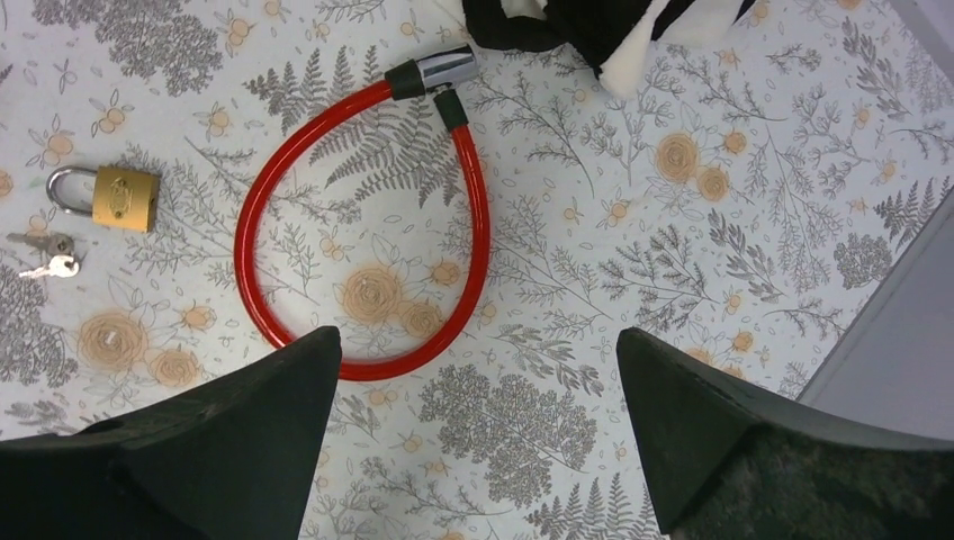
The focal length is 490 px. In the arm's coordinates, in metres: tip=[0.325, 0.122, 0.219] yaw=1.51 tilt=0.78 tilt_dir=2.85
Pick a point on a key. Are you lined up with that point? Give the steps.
Key: at (61, 267)
Spot straight below the gripper: (419, 266)
Error right in the image ≈ -0.228 m
Error up in the image ≈ 0.007 m
Image right, in the arm's axes = (cos(yaw), sin(yaw)) = (cos(1.51), sin(1.51)) = (0.061, 0.998)
Image up, in the arm's axes = (-sin(yaw), cos(yaw)) = (-0.998, 0.061)
Move = error right × image right + error up × image up = -0.228 × (0.061, 0.998) + 0.007 × (-0.998, 0.061) = (-0.021, -0.227) m
New position = tip + move = (0.325, 0.122) + (-0.021, -0.227) = (0.304, -0.105) m
Distance to move = √((-0.021)² + (-0.227)²) = 0.228 m
Lined up (within 0.02 m)? 0.228 ≥ 0.02, so no
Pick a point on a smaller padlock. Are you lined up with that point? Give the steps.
Smaller padlock: at (124, 188)
Spot straight below the gripper: (419, 266)
Error right in the image ≈ -0.184 m
Error up in the image ≈ 0.056 m
Image right, in the arm's axes = (cos(yaw), sin(yaw)) = (cos(1.51), sin(1.51)) = (0.061, 0.998)
Image up, in the arm's axes = (-sin(yaw), cos(yaw)) = (-0.998, 0.061)
Move = error right × image right + error up × image up = -0.184 × (0.061, 0.998) + 0.056 × (-0.998, 0.061) = (-0.067, -0.180) m
New position = tip + move = (0.325, 0.122) + (-0.067, -0.180) = (0.258, -0.058) m
Distance to move = √((-0.067)² + (-0.180)²) = 0.192 m
Lined up (within 0.02 m)? 0.192 ≥ 0.02, so no
